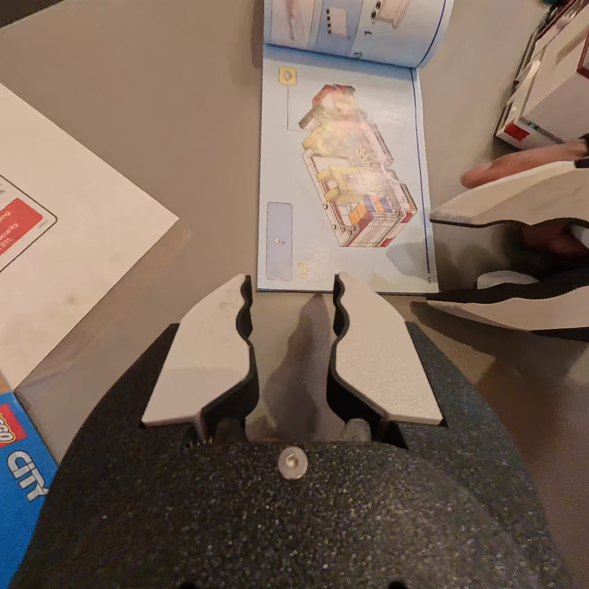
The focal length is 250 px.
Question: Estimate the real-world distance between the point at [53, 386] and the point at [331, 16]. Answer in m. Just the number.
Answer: 0.287

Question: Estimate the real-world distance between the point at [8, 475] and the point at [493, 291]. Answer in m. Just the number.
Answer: 0.262

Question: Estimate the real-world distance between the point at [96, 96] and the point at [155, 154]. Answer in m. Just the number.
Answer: 0.056

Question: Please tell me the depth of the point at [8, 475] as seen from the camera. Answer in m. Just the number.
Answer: 0.108

